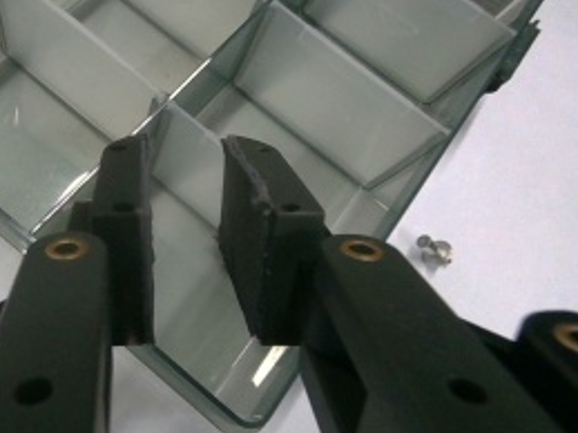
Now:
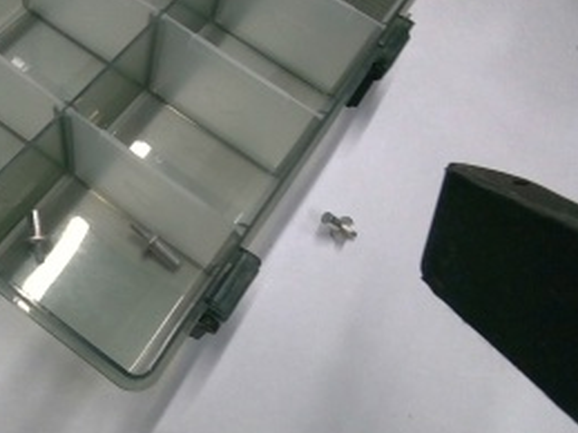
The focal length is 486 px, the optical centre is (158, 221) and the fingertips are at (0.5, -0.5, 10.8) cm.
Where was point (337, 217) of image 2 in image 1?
[433, 240]
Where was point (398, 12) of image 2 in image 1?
[522, 17]
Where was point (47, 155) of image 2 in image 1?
[142, 150]
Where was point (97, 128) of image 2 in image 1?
[201, 126]
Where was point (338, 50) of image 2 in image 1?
[447, 56]
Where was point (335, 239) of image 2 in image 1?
[427, 265]
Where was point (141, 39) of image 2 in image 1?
[247, 26]
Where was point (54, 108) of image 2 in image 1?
[153, 99]
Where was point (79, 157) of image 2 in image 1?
[165, 156]
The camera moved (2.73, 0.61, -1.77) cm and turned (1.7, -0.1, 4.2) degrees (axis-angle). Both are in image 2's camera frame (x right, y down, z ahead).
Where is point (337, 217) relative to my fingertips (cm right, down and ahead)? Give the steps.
In image 1: (433, 240)
Lens distortion: small
With the camera's turn undone = (433, 240) rotated by (-1.7, 0.1, -4.2) degrees = (436, 234)
Parallax in x = 436 − 337 = 99 px
Pixels from centre = 436 − 158 = 278 px
Depth = (focal length × move right − pixels from centre × move ahead) / parallax = (486 × 2.73 − 278 × (-1.77)) / 99 = (1326.78 − (-492.06)) / 99 = 1818.84 / 99 = 18.4 cm
Right of the camera = (x − centre x) × depth / focal length = (337 − 158) × 18.4 / 486 = 6.8 cm
Down from the camera = (y − centre y) × depth / focal length = (217 − 221) × 18.4 / 486 = -0.2 cm
Offset = (right, down, depth) − fingertips = (6.8, -0.2, 18.4) − (0.5, -0.5, 10.8) = (6.3, 0.3, 7.6) cm
Between the fingers? no
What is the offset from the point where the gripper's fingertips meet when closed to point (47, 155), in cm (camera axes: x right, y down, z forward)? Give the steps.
In image 1: (142, 150)
Lens distortion: small
With the camera's turn undone = (142, 150) rotated by (-1.7, 0.1, -4.2) degrees = (138, 166)
Parallax in x = 138 − 47 = 91 px
Pixels from centre = 138 − 158 = -20 px
Depth = (focal length × move right − pixels from centre × move ahead) / parallax = (486 × 2.73 − (-20) × (-1.77)) / 91 = (1326.78 − 35.4) / 91 = 1291.38 / 91 = 14.2 cm
Right of the camera = (x − centre x) × depth / focal length = (47 − 158) × 14.2 / 486 = -3.2 cm
Down from the camera = (y − centre y) × depth / focal length = (155 − 221) × 14.2 / 486 = -1.9 cm
Offset = (right, down, depth) − fingertips = (-3.2, -1.9, 14.2) − (0.5, -0.5, 10.8) = (-3.7, -1.4, 3.4) cm
Between the fingers? no
